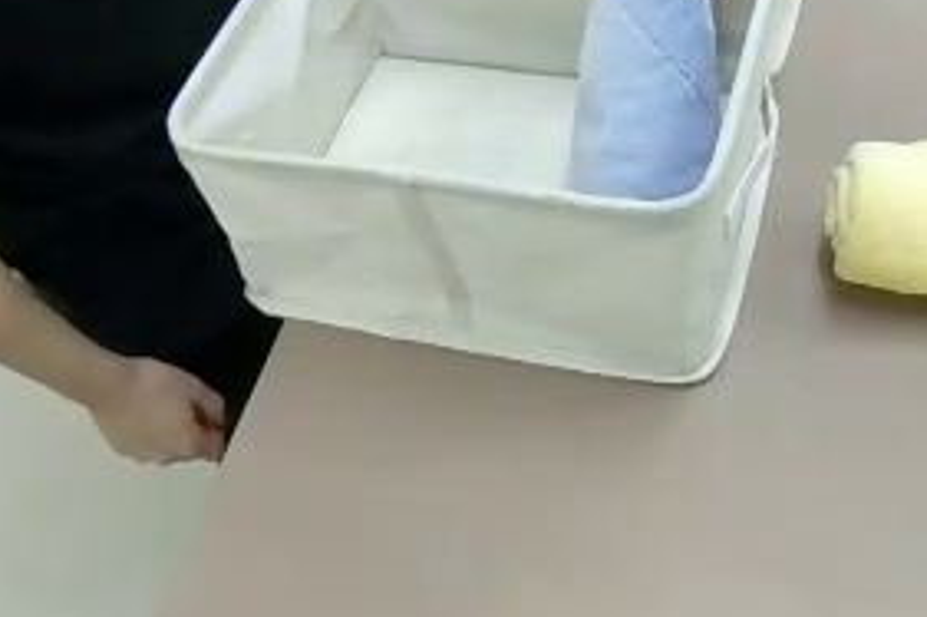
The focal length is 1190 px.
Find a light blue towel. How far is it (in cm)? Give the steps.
Position in the image: (651, 47)
Opposite edges: (588, 19), (713, 32)
Span in the image = √((713 - 588)² + (32 - 19)²) = 126 px
Real span ≈ 6.4 cm
Depth = focal length · real span / span in the image = 1190 · 6.4 / 126 = 60.4 cm
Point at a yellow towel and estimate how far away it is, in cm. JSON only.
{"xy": [922, 219], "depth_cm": 59.1}
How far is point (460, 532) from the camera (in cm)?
59.0
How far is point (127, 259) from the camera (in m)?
0.819
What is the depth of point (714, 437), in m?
0.607
